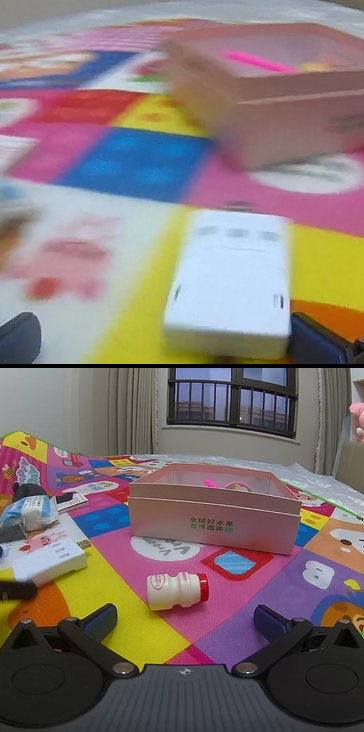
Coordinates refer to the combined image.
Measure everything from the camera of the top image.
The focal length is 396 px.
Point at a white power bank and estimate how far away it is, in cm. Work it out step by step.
Position in the image: (231, 286)
Endpoints: (172, 279), (289, 290)
Apparent span = √((289 − 172)² + (290 − 279)²) = 118 px
True span ≈ 4.4 cm
Distance from the camera = focal length × true span ÷ apparent span = 396 × 4.4 ÷ 118 = 14.8 cm
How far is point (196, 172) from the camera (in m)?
0.27
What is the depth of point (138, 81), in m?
0.45
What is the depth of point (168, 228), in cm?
21.9
